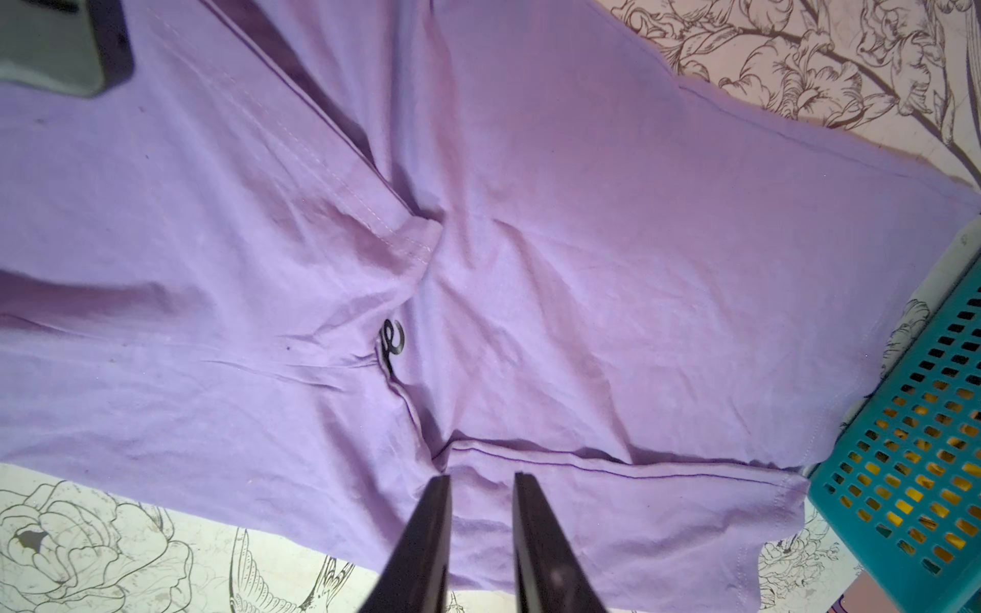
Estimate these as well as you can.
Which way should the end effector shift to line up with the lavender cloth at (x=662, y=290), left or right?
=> right
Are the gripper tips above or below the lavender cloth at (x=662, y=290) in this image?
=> below
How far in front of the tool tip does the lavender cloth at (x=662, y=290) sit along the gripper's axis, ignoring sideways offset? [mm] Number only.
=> 148
